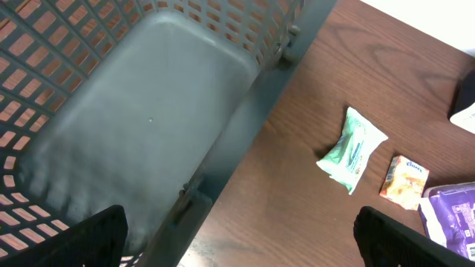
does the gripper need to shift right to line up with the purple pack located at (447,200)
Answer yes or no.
Yes.
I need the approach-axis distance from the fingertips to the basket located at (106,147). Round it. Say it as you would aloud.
Twenty-five centimetres.
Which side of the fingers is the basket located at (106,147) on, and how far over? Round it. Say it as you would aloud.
Left by twenty centimetres.
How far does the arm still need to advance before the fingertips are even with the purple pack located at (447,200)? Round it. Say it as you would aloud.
Twenty-two centimetres.
